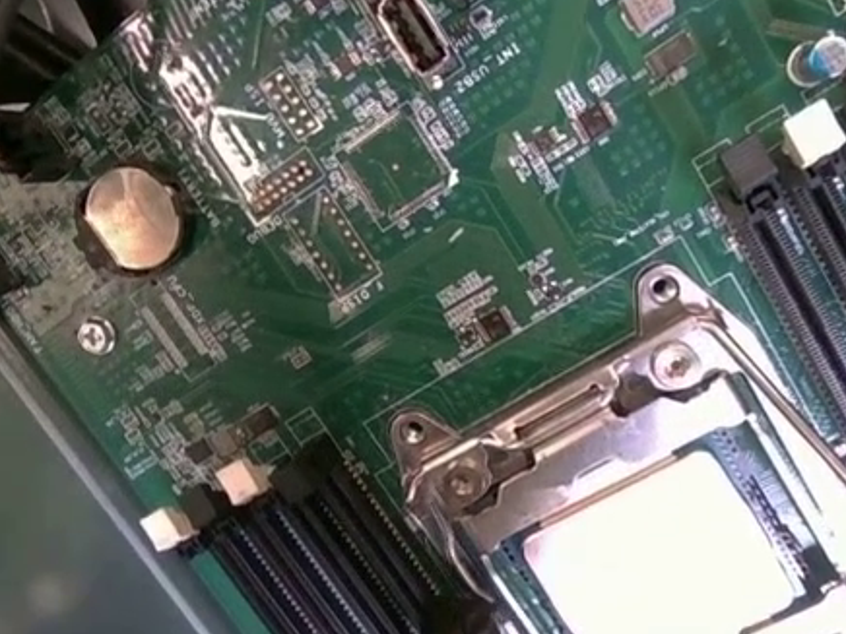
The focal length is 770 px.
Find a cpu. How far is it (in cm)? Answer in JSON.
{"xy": [672, 553], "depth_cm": 14.9}
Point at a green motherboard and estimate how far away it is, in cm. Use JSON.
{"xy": [418, 299], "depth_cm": 15.0}
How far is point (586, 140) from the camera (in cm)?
13.6
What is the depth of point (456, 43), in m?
0.135
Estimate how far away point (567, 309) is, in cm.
14.6
